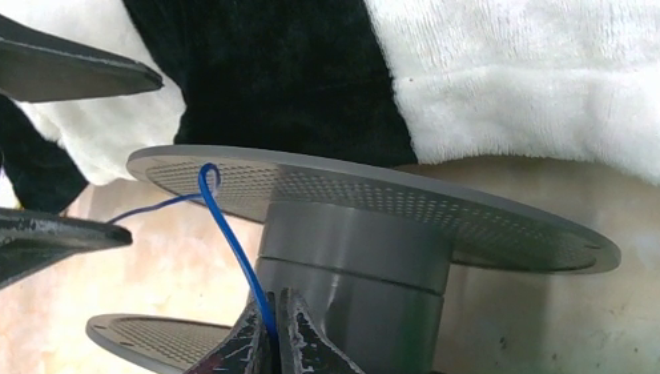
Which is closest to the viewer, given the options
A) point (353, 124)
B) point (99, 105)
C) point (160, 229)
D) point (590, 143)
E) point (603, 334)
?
point (590, 143)

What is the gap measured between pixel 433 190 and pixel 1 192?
0.548 meters

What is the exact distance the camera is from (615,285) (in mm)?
284

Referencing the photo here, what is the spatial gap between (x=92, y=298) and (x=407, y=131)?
366 mm

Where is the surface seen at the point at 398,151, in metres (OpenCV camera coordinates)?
(0.030, -0.016, 0.258)

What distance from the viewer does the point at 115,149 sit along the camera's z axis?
35.9 cm

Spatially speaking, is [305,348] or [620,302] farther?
[620,302]

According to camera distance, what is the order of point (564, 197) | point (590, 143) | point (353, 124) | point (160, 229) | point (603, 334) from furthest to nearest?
point (160, 229) → point (564, 197) → point (603, 334) → point (353, 124) → point (590, 143)

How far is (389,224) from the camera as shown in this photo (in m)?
0.217

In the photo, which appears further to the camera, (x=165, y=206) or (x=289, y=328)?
(x=165, y=206)

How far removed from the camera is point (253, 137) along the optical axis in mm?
273

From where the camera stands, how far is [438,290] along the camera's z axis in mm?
235

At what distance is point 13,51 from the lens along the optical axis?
0.184 meters

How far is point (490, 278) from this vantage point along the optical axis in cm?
31.5

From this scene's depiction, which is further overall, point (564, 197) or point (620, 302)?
point (564, 197)

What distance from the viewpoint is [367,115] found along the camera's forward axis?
25.1cm

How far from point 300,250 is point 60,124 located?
0.226 meters

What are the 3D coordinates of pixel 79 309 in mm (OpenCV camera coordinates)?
(-227, 110, 500)

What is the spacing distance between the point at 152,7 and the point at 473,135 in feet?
0.534

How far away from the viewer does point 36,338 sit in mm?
525

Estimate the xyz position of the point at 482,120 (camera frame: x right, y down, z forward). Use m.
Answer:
(0.062, -0.027, 0.243)

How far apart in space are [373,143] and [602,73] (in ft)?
0.305

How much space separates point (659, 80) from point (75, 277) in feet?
1.586
